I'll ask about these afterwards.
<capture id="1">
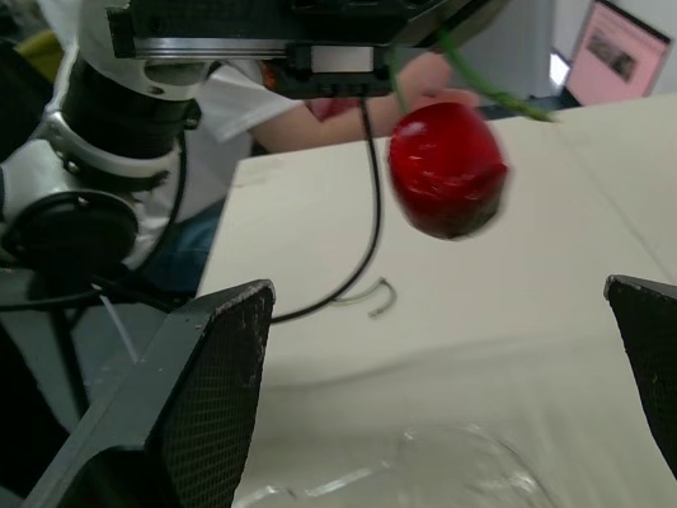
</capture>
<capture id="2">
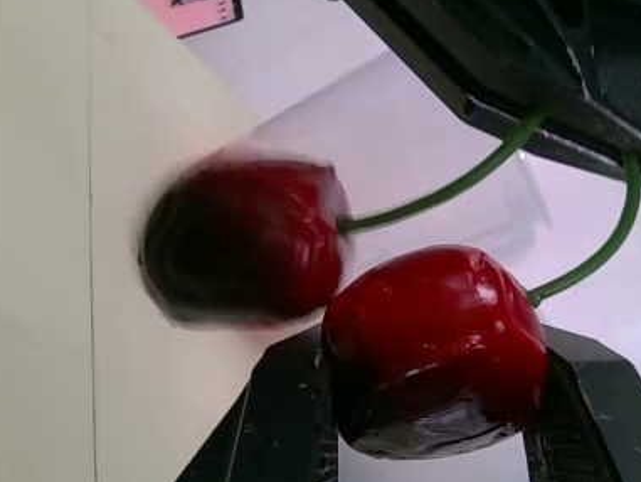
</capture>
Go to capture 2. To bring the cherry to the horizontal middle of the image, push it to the left.
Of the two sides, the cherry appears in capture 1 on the right.
